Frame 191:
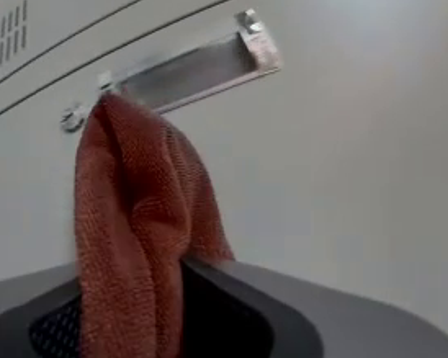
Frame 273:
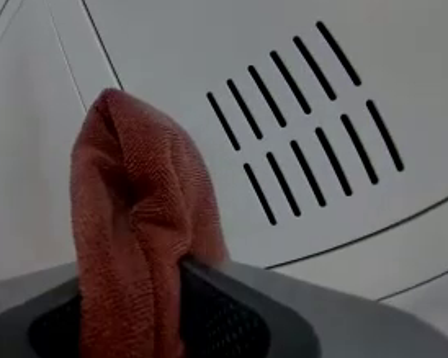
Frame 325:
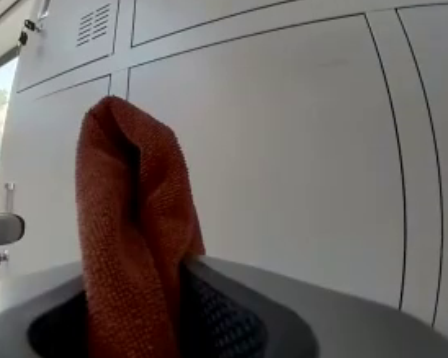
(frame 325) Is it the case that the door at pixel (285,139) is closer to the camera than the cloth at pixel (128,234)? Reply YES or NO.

NO.

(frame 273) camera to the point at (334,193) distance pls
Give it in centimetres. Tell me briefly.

Roughly 10.3 cm.

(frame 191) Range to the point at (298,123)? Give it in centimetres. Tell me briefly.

The depth is 12.1 cm.

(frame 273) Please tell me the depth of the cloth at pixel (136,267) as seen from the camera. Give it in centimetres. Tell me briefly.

The camera is 8.5 cm from the cloth at pixel (136,267).

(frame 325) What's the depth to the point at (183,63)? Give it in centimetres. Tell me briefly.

Depth: 24.5 cm.

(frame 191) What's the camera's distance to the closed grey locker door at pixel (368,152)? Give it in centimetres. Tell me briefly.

It's roughly 11.8 cm from the lens.

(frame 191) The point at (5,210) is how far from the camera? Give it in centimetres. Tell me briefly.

That's 13.9 cm.

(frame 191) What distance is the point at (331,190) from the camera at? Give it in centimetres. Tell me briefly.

I'd estimate 11.9 cm.

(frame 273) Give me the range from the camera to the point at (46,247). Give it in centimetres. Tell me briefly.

18.3 cm, roughly.

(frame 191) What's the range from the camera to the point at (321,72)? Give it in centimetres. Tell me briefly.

About 12.1 cm from the camera.

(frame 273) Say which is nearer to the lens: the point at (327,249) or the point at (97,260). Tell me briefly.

The point at (97,260) is nearer the lens.

